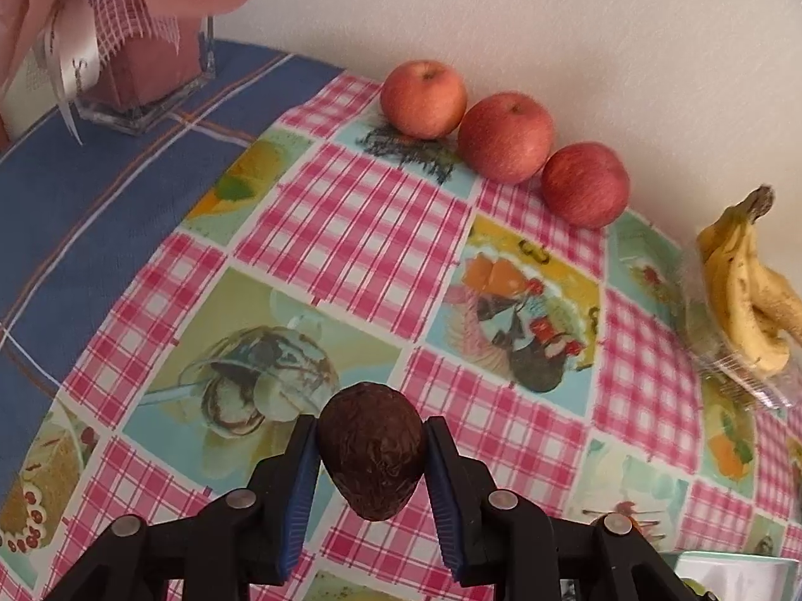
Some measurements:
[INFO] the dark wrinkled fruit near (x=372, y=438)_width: 0.031 m
